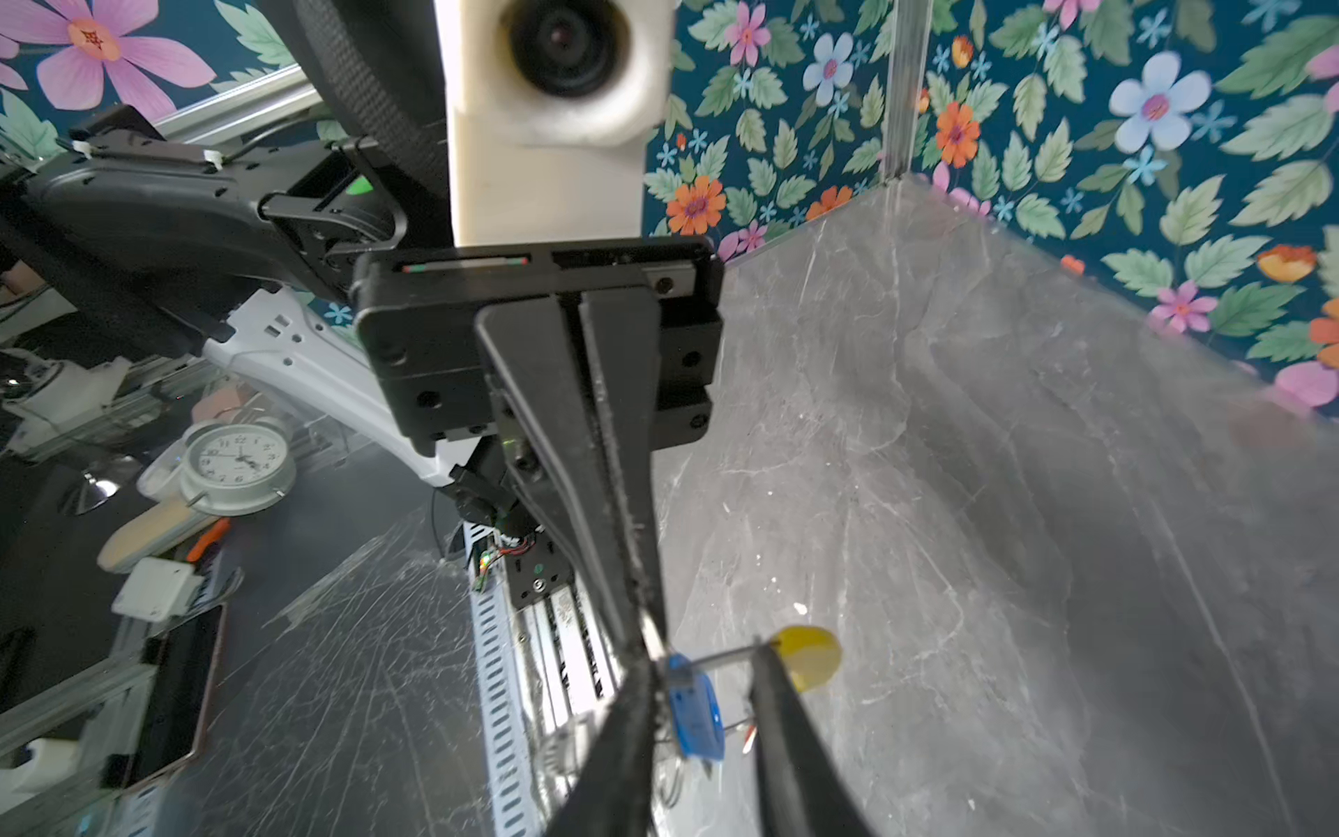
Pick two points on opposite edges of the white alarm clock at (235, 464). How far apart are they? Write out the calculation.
Physical size ≈ 11.7 cm
Opposite edges: (229, 425), (244, 513)
Apparent size = √((244 - 229)² + (513 - 425)²) = 89 px
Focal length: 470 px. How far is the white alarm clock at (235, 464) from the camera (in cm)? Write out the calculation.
Depth = focal length · physical size / apparent size = 470 · 11.7 / 89 = 61.8 cm
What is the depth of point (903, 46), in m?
0.724
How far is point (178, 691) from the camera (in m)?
0.528
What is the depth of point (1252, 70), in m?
0.419
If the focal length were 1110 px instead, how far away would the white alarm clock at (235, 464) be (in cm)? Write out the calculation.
Depth = focal length · physical size / apparent size = 1110 · 11.7 / 89 = 145.9 cm
